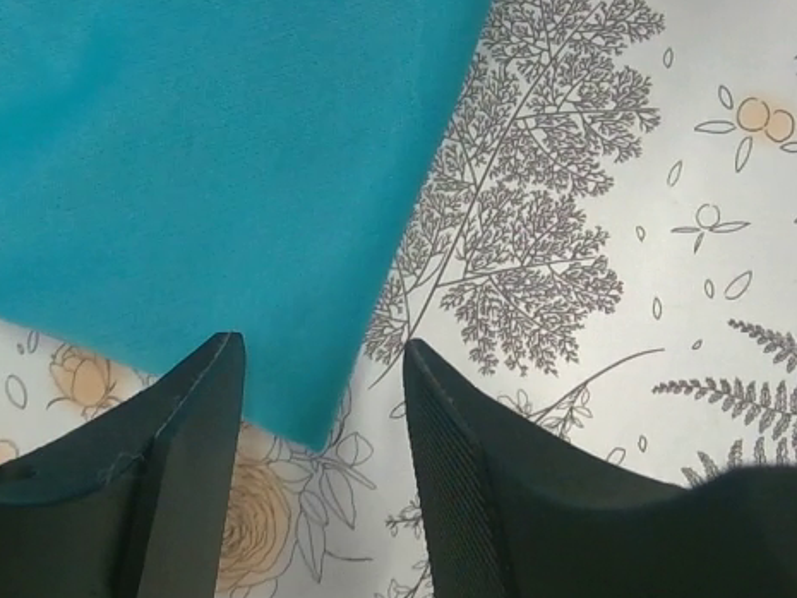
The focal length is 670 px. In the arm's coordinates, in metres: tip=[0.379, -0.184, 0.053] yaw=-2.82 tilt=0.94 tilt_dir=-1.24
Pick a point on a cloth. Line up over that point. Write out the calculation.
Cloth: at (149, 57)
Spot straight below the gripper: (321, 345)
Error right in the image ≈ -0.046 m
Error up in the image ≈ 0.077 m
Image right, in the arm's axes = (cos(yaw), sin(yaw)) = (cos(-2.82), sin(-2.82)) = (-0.949, -0.316)
Image up, in the arm's axes = (-sin(yaw), cos(yaw)) = (0.316, -0.949)
Move = error right × image right + error up × image up = -0.046 × (-0.949, -0.316) + 0.077 × (0.316, -0.949) = (0.068, -0.059) m
Goal = tip + move = (0.379, -0.184) + (0.068, -0.059) = (0.447, -0.243) m
Length of the move = √(0.068² + (-0.059)²) = 0.090 m
Already lined up (within 0.02 m)? 0.090 ≥ 0.02, so no
